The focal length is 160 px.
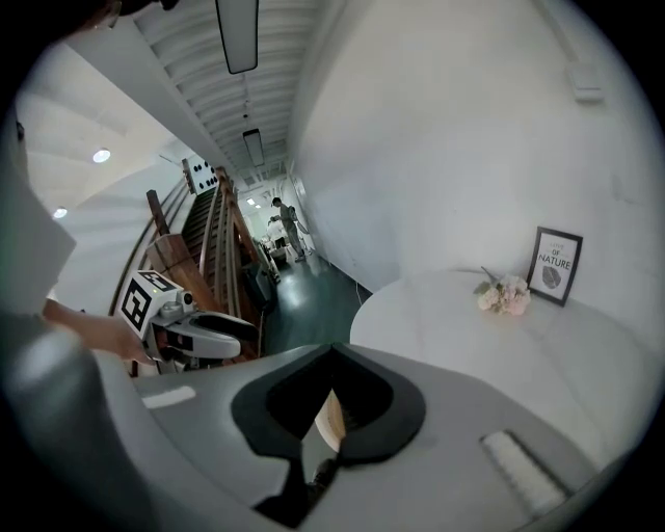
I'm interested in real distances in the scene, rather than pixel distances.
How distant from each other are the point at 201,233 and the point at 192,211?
137.0 cm

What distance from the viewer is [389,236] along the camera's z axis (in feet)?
3.52

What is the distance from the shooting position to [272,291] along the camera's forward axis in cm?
251.1

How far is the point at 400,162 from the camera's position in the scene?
69.1cm

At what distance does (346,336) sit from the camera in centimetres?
144.3

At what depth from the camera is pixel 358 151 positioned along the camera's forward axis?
938 mm

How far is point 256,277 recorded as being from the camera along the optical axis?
2051 millimetres

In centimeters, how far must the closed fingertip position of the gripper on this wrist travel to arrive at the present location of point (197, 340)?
17.2

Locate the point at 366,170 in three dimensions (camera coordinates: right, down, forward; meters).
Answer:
(0.230, -0.645, 0.976)

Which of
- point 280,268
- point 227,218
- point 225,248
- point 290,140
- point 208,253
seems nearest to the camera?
point 208,253

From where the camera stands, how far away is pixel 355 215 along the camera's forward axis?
140.5cm

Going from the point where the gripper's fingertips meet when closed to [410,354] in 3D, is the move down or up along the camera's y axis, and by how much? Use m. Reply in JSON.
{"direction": "down", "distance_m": 0.175}

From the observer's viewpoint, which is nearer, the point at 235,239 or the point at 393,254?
the point at 393,254

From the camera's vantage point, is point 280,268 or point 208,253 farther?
point 280,268

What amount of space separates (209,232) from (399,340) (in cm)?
158.2

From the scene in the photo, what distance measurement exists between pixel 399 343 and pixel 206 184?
7862 mm

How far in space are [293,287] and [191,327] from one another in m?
2.74

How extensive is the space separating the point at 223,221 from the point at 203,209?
7.954 feet

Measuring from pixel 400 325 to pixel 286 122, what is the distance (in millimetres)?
2995

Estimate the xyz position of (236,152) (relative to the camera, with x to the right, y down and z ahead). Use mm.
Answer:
(-1727, -2007, 2185)

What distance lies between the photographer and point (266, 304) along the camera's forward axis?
213.6 cm

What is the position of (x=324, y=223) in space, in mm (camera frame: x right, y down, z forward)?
(-133, -650, 2471)

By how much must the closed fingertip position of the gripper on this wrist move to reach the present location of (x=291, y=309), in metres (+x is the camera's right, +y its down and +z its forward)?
(-0.590, 0.593, 2.057)

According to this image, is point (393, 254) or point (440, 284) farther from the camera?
point (393, 254)

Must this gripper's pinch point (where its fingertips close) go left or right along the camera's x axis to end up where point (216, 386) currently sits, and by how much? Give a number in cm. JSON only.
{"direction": "left", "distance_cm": 4.2}

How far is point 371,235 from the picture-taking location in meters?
1.29

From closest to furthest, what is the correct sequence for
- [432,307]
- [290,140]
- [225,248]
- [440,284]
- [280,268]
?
[432,307], [440,284], [225,248], [290,140], [280,268]
